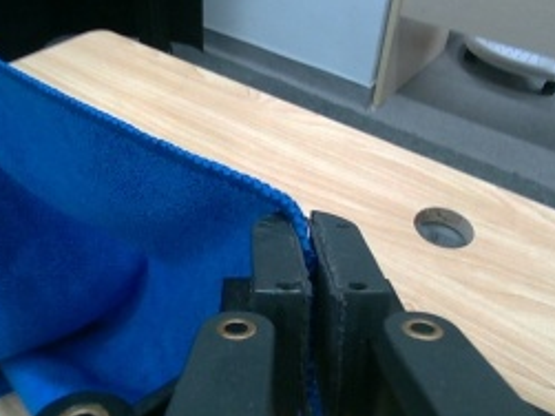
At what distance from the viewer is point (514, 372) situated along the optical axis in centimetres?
31.5

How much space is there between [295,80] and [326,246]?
1.753m

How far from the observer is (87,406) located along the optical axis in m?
0.056

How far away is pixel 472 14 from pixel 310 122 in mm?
1092

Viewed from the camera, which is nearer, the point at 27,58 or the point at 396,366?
the point at 396,366

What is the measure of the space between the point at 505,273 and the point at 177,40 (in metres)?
1.773

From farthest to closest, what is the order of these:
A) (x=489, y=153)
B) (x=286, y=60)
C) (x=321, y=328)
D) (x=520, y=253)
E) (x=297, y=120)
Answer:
(x=286, y=60), (x=489, y=153), (x=297, y=120), (x=520, y=253), (x=321, y=328)

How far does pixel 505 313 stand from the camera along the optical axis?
350mm

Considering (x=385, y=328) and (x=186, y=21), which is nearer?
(x=385, y=328)

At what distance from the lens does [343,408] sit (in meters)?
0.078

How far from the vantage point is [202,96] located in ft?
1.826

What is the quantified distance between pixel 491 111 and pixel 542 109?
0.615 ft

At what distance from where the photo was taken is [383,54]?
155.0 centimetres

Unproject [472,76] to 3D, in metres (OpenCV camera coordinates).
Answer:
(0.732, -0.496, 1.853)

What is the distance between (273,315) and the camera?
0.251 feet

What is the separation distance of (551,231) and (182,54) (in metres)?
1.723

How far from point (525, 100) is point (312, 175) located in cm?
155.9

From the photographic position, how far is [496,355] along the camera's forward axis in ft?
1.065

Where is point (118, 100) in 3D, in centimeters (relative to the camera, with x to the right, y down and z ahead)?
(-18.2, -12.2, 54.3)

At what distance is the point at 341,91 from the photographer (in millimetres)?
1700

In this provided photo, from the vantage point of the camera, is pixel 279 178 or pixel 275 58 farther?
pixel 275 58

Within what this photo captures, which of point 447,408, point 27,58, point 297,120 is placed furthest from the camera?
point 27,58

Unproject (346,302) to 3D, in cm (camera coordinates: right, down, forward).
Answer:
(1.1, 1.5, 7.5)
